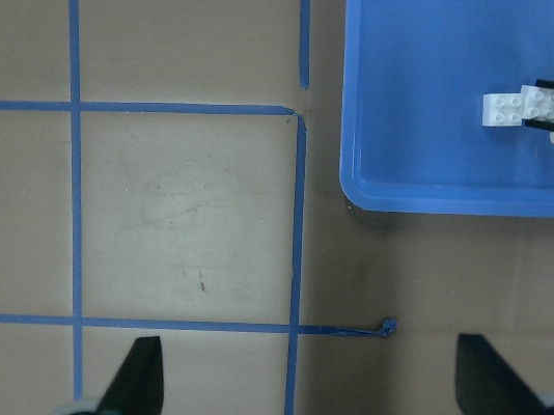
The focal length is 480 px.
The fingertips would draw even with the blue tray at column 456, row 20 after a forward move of 35.0 centimeters.
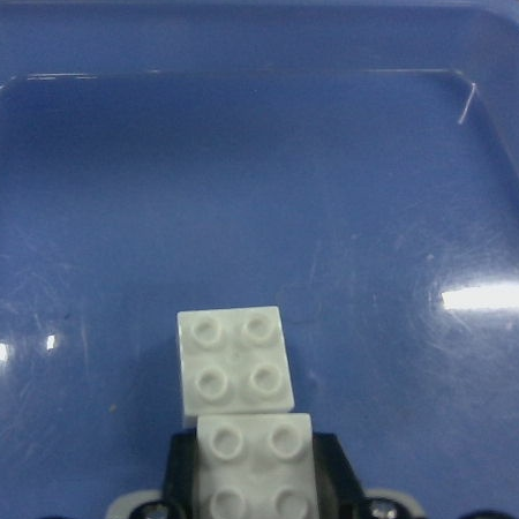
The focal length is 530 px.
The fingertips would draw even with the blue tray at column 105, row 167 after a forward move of 6.0 centimeters.
